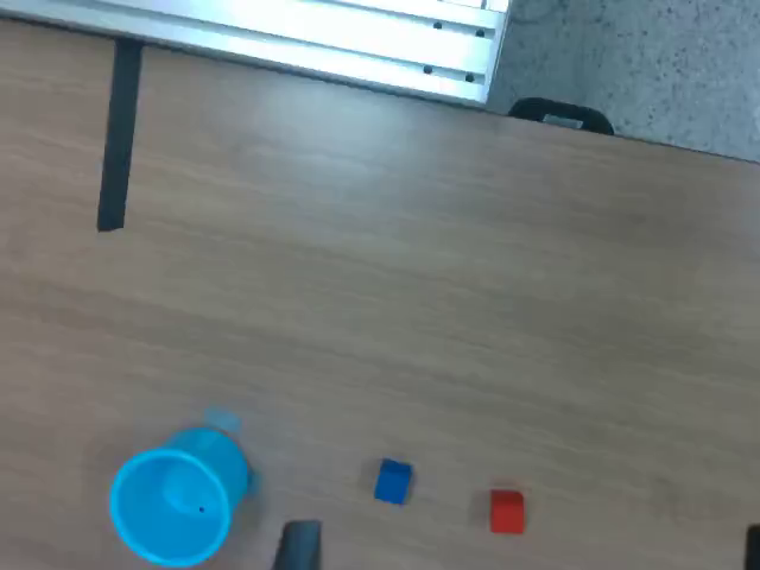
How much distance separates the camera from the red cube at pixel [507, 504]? Roughly 0.591 metres.
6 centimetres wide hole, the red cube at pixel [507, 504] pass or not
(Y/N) Y
